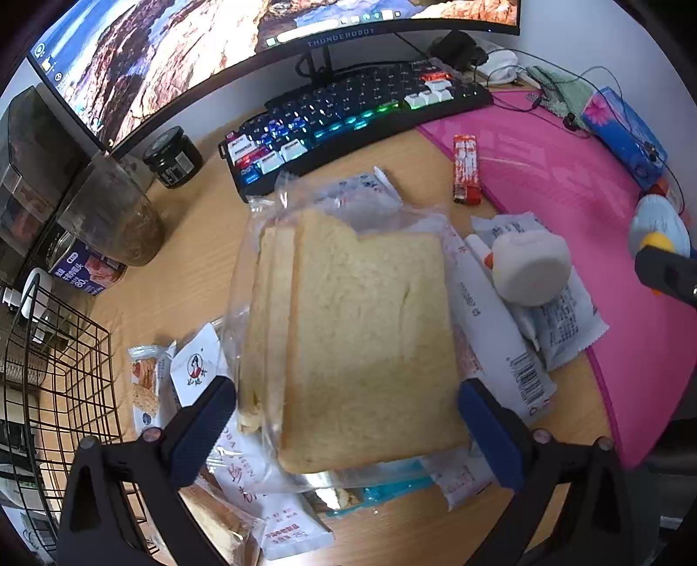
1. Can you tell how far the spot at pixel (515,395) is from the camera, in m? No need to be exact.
0.10 m.
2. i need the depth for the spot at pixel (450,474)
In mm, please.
110 mm.
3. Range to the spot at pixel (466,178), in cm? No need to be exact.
18 cm.
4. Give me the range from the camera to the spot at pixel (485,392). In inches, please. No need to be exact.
3 in.
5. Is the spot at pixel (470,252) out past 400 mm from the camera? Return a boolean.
False
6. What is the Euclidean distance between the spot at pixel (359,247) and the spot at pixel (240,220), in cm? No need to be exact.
15 cm.
